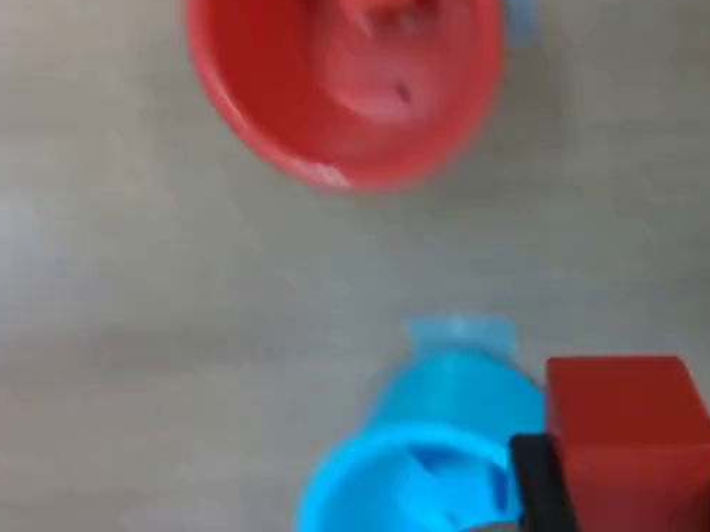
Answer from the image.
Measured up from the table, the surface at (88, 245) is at 0 cm.
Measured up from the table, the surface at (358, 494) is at 4 cm.
